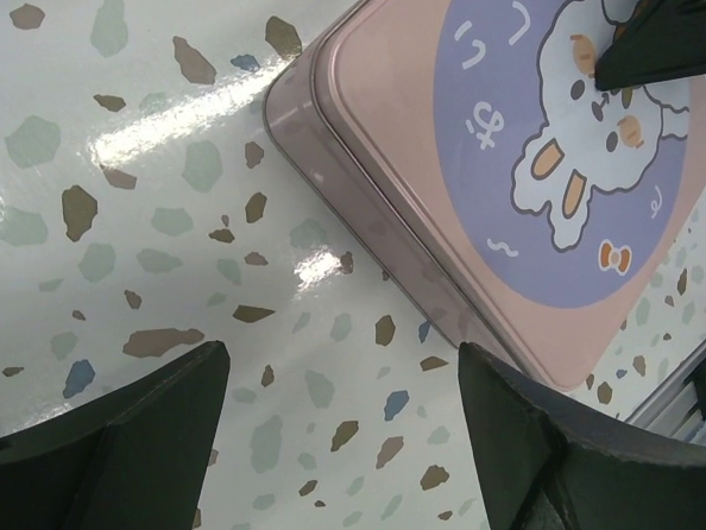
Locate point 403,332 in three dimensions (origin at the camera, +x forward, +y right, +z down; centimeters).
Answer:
(24.4, 2.7, 3.5)

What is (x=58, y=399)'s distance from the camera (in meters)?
0.180

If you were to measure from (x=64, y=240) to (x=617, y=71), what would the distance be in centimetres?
22.8

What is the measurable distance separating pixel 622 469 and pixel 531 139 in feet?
0.507

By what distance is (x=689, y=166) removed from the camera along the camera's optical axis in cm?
22.7

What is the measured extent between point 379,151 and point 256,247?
7.8 cm

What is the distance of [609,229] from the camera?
0.675ft

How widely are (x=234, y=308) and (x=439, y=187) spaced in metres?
0.103

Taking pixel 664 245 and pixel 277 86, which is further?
pixel 664 245

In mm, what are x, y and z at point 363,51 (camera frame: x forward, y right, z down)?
(153, 3, -70)

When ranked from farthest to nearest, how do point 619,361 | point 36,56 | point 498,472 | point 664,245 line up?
point 619,361
point 664,245
point 36,56
point 498,472

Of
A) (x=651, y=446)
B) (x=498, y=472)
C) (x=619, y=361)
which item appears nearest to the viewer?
(x=651, y=446)

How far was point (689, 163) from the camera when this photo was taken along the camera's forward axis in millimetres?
227

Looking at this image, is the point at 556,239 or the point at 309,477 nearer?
the point at 556,239

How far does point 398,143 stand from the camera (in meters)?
0.160

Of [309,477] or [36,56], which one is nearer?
[36,56]

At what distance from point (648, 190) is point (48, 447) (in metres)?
0.244

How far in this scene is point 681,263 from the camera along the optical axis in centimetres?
34.3

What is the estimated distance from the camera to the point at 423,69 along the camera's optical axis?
0.534ft

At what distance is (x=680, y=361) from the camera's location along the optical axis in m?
0.357

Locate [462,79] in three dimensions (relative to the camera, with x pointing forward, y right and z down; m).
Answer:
(0.170, 0.040, -0.068)

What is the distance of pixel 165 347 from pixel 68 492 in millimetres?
132

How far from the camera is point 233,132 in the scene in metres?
0.197
